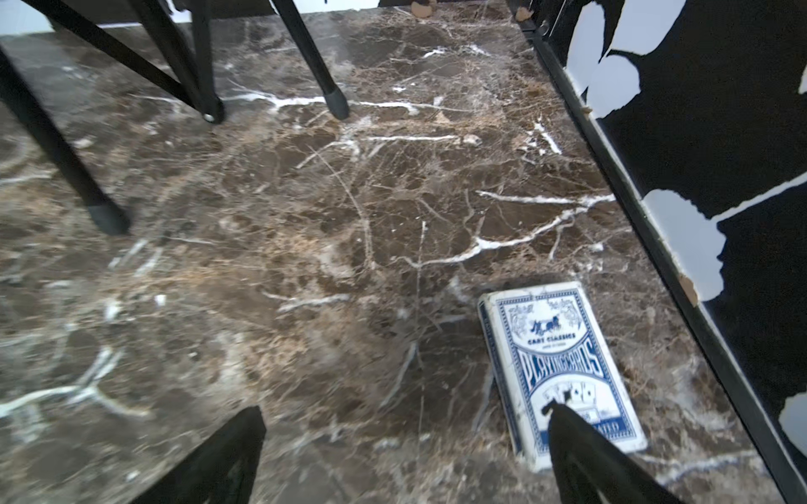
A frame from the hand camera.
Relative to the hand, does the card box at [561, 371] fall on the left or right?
right
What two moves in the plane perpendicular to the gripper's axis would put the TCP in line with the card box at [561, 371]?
right by 0.096 m, down by 0.043 m
